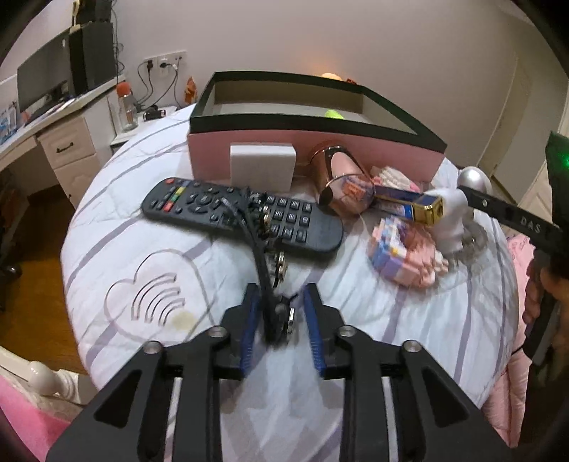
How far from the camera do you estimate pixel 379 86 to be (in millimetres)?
1165

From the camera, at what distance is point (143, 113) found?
2.856 feet

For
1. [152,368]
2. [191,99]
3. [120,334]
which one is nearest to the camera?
[152,368]

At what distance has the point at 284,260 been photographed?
5.03 inches

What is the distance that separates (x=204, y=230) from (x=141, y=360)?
0.310 ft

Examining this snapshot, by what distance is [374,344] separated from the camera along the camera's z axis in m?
0.068

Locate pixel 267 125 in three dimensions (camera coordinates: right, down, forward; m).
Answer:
(-0.008, -0.083, 0.154)

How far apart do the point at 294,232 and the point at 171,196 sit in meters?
0.094

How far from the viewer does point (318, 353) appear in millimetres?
72

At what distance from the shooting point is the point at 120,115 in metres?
0.738

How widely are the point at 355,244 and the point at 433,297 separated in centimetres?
7.3

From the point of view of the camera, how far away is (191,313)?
104mm

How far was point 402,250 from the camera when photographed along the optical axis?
0.401 feet

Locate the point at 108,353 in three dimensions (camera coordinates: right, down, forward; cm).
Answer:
(-9.2, 6.5, 7.9)

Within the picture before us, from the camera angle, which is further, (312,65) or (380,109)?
(312,65)

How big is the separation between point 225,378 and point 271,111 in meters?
0.326

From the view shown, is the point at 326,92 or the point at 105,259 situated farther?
the point at 326,92

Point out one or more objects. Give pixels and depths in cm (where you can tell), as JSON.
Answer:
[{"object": "gold lighter", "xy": [413, 206], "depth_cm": 12.6}, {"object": "rose-gold cup", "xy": [341, 181], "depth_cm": 14.2}, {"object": "white block", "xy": [262, 165], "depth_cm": 15.6}, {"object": "black remote", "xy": [198, 200], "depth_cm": 14.4}, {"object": "monitor", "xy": [46, 78]}]
